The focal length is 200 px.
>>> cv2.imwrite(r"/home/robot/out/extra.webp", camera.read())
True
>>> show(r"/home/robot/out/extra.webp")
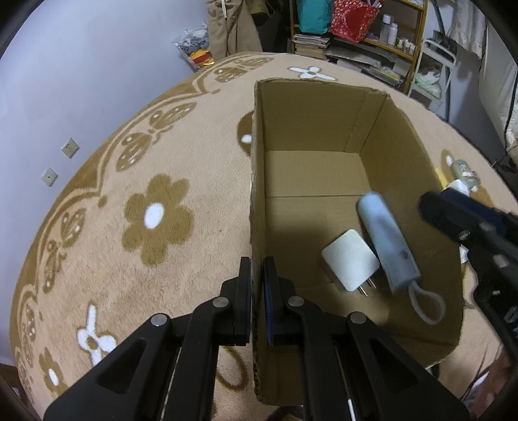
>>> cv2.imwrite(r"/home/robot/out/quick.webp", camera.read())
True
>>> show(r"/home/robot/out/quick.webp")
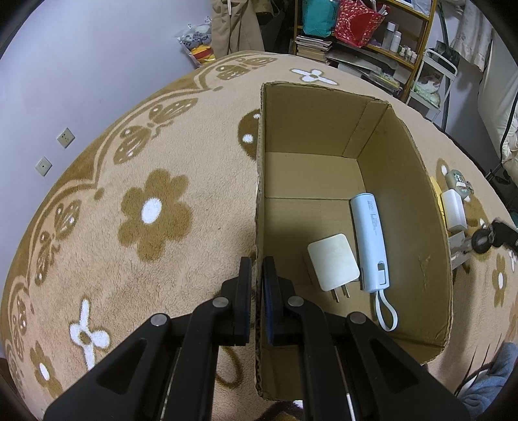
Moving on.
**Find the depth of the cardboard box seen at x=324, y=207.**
22.6 cm

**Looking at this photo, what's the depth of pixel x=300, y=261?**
20.1 cm

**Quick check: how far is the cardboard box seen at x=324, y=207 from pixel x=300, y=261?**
7.0 cm

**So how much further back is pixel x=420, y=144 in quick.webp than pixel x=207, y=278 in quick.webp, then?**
8.6 cm

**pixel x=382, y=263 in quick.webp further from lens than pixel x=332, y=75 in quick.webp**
no

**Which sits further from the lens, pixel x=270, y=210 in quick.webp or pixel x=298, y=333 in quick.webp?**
pixel x=270, y=210 in quick.webp

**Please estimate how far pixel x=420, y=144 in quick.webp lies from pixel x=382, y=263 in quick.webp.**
29.4 cm

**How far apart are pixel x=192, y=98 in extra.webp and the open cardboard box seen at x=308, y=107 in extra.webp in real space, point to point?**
29.1 cm

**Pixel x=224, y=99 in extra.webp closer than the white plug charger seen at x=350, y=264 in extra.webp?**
no

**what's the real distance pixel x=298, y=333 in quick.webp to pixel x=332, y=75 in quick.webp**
52.3 cm

